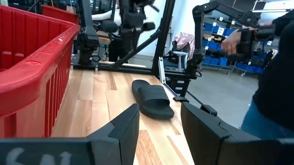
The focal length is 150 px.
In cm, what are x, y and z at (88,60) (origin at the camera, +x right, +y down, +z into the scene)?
(-28.6, -11.5, 71.4)

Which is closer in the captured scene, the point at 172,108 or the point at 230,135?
the point at 230,135

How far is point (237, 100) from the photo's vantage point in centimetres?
331.7

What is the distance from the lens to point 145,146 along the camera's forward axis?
33.2cm

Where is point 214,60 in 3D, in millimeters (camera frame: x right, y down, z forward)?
(2453, -863, 5465)

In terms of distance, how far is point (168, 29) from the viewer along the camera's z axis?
77.4 centimetres

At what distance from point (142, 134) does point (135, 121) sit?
1.000ft

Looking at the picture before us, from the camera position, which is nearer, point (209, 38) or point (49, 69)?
point (49, 69)

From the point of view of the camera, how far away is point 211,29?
5433 millimetres

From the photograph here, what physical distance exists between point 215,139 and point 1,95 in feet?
0.319

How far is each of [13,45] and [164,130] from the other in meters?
0.564

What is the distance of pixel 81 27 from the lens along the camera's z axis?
66.0cm

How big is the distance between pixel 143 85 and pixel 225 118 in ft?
7.832

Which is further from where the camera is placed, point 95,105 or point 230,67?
point 230,67

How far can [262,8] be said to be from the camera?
4.717 m

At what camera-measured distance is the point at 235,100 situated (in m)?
3.298

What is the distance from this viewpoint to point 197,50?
34.34 inches
